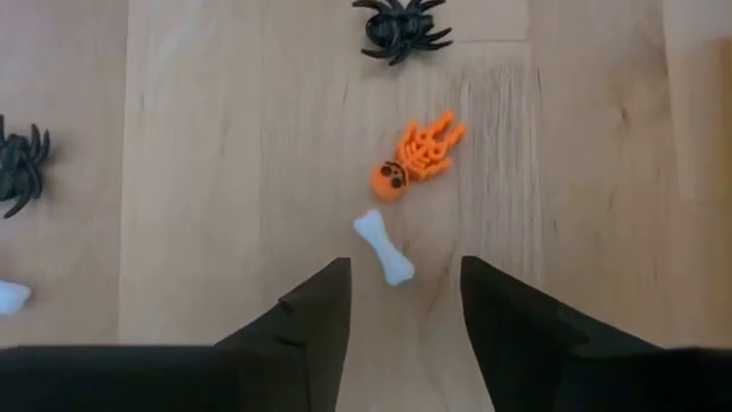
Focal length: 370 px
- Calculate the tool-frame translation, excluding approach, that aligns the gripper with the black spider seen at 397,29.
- Move 1 millimeter left and 68 millimeters up.
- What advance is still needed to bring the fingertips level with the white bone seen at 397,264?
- About 15 millimeters.
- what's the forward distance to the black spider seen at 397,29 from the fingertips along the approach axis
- About 45 millimeters.
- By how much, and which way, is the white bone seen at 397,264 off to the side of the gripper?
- Left 1 millimeter.
